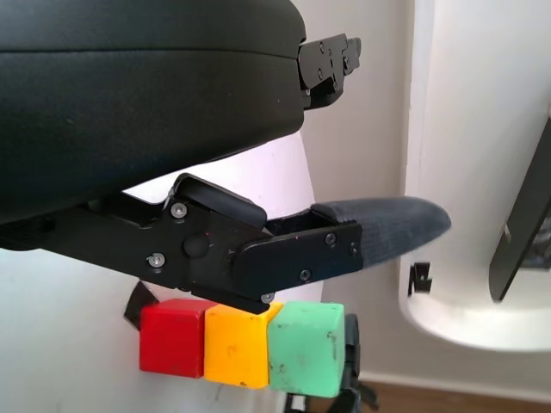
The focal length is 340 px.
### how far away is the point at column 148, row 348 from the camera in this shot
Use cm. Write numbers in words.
twenty-four centimetres

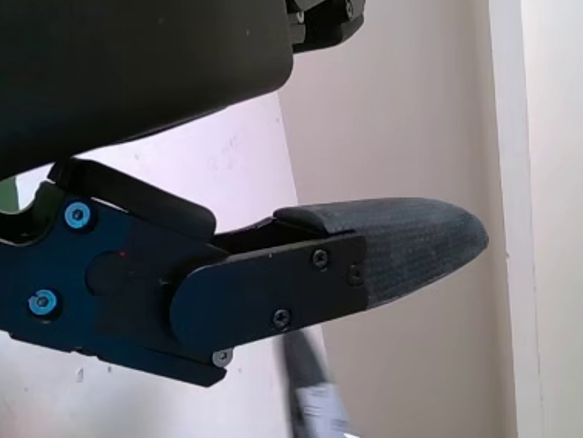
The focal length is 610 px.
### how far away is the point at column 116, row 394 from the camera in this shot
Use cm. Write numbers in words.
twenty-six centimetres

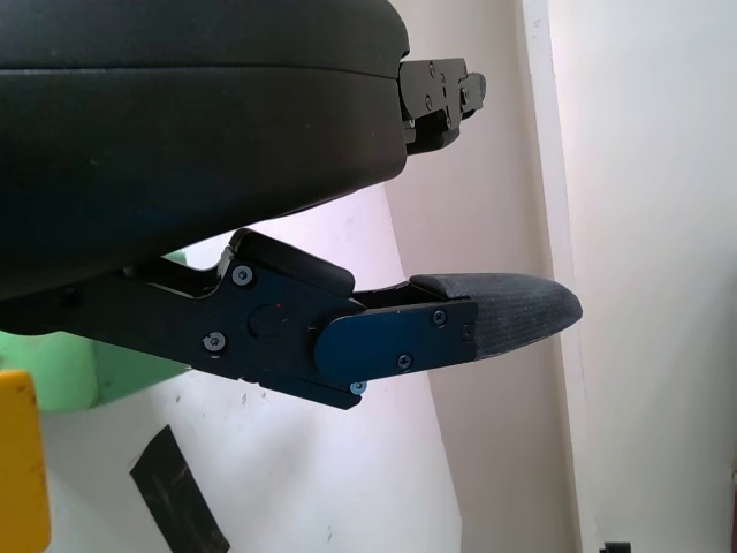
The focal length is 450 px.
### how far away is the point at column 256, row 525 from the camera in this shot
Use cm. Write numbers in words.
twenty-four centimetres

